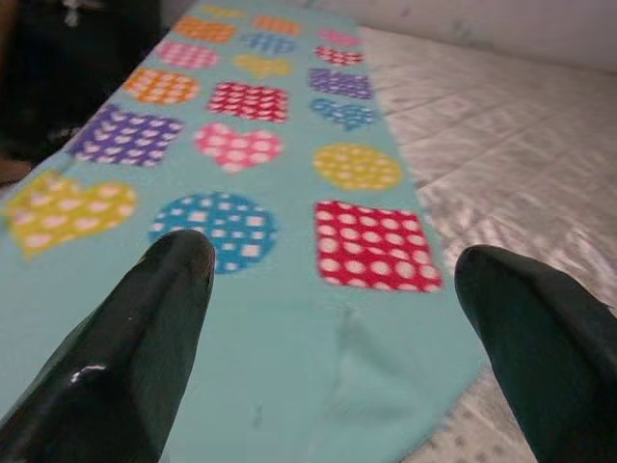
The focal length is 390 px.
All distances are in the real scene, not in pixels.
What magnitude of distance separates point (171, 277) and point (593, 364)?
0.236 ft

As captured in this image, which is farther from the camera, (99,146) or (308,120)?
(308,120)

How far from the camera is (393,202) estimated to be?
20.34 inches

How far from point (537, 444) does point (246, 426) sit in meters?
0.235

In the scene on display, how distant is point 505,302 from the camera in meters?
0.081

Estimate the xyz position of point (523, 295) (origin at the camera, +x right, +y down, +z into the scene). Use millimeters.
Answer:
(41, 12, 75)

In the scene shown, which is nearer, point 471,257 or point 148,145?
point 471,257

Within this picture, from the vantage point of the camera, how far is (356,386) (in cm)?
30.1

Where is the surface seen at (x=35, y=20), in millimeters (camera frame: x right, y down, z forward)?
(-634, -483, 894)

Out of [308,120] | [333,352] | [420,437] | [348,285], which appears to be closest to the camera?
[420,437]

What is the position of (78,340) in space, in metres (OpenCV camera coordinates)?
(-0.036, 0.017, 0.059)

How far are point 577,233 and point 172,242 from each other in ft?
1.991

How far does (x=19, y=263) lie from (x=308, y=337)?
0.258 meters

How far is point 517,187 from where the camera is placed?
2.026ft

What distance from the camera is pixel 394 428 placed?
28.0cm

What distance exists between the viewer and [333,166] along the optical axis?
559 millimetres

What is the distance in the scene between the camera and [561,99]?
1.025 m

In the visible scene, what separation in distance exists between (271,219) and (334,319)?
0.147 metres

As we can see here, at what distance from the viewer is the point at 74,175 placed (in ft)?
1.446

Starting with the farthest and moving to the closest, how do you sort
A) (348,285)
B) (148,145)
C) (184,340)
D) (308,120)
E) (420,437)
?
1. (308,120)
2. (148,145)
3. (348,285)
4. (420,437)
5. (184,340)

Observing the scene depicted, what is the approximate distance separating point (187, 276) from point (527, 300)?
6.8 centimetres

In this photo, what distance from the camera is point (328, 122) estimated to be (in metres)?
0.667

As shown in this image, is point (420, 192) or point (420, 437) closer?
point (420, 437)
